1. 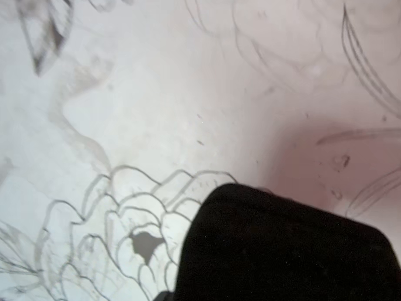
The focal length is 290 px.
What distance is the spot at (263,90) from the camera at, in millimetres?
approx. 111 mm

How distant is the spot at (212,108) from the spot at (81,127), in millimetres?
approx. 56 mm

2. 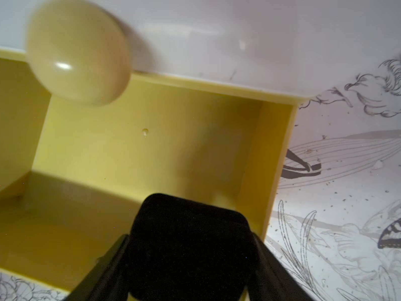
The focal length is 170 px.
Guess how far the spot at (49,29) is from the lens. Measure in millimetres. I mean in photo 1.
approx. 130 mm

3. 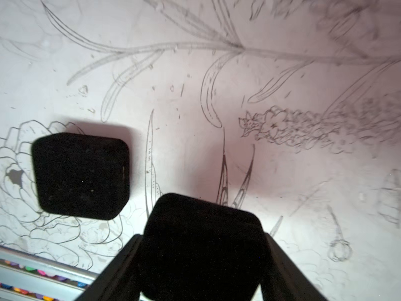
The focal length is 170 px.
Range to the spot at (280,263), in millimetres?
approx. 70 mm

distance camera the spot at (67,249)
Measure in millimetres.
approx. 160 mm

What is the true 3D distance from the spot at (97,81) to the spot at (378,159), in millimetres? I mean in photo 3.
approx. 215 mm

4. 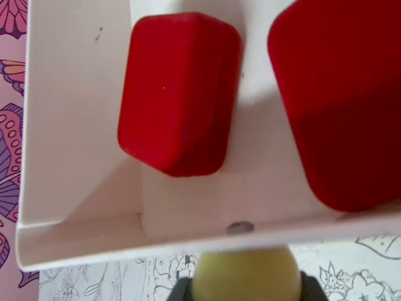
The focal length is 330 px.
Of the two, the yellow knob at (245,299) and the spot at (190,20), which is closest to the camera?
the yellow knob at (245,299)

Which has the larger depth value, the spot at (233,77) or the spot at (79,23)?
the spot at (79,23)

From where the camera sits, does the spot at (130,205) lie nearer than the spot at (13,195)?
yes

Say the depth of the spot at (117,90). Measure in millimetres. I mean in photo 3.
approx. 121 mm

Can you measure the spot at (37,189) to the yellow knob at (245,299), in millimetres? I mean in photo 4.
approx. 140 mm

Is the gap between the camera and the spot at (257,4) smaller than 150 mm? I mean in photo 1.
yes

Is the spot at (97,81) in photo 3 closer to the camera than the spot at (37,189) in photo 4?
yes

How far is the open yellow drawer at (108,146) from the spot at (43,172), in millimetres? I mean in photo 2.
approx. 61 mm

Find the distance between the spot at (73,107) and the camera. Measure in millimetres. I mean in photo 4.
approx. 192 mm

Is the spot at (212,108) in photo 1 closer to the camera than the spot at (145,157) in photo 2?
yes

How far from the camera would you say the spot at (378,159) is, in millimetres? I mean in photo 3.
approx. 127 mm

